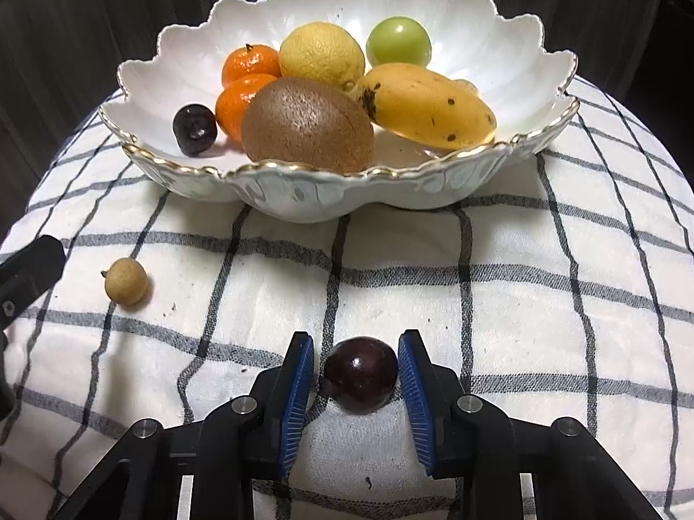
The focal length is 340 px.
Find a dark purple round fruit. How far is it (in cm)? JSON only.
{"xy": [360, 372], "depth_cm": 10.7}
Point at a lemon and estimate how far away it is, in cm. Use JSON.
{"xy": [323, 53], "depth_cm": 17.5}
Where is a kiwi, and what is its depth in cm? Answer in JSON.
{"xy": [299, 120], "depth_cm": 13.6}
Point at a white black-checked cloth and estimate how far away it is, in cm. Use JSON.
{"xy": [568, 288], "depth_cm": 14.4}
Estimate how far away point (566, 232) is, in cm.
16.3
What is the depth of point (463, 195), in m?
0.128
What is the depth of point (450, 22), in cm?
23.4
